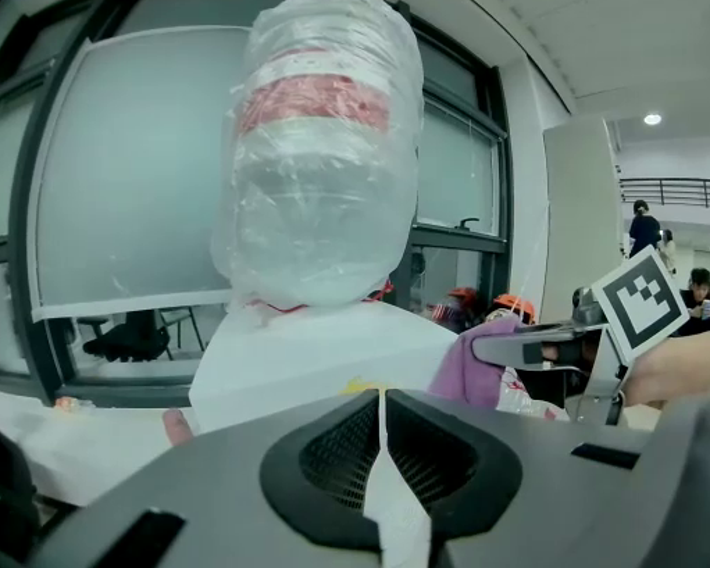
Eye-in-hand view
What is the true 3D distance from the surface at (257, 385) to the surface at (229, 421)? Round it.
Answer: I'd say 4 cm.
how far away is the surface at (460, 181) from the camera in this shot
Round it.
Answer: Somewhere near 106 cm.
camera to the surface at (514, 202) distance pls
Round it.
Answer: Around 110 cm.
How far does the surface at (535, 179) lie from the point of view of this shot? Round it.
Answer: The depth is 95 cm.
